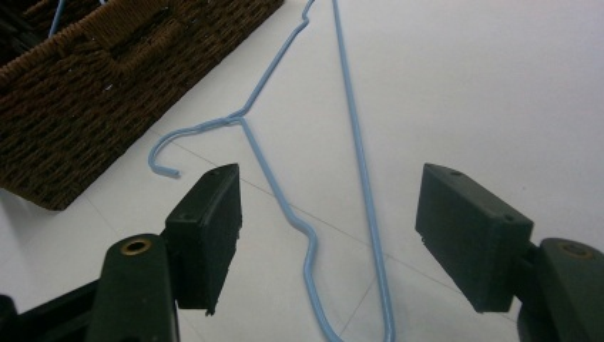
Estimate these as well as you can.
Q: I want to know how far pixel x=274, y=167 is from the basket wall at x=107, y=79. Report lengths in centimetres. Number only.
A: 19.8
Q: What's the camera depth reading for pixel x=344, y=220? Report lengths in centimetres. Number only.
A: 18.2
Q: Of the basket wall at x=107, y=79 and pixel x=428, y=215, which lies nearer to the camera?
A: pixel x=428, y=215
Q: Next, the distance between pixel x=344, y=220 and pixel x=318, y=83. Report lengths in centimetres. Number only.
A: 14.1
Q: What's the spatial distance between pixel x=428, y=215 and pixel x=267, y=214? Report lengths in centimetres. Number only.
A: 12.5
Q: Tell me how far into the scene pixel x=319, y=241 sits, measured from the camera. Report lengths in centimetres. Number only.
A: 17.9
